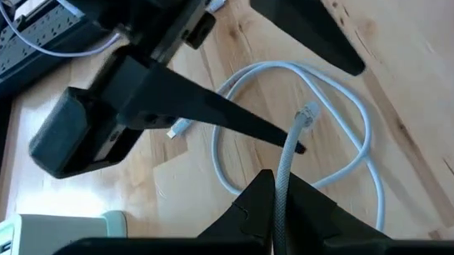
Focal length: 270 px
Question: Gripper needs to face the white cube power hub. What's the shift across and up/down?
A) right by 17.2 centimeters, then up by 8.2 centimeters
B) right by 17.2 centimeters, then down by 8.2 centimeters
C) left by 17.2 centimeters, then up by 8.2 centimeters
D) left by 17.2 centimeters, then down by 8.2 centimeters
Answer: D

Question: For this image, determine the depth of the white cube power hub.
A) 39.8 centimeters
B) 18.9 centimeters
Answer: B

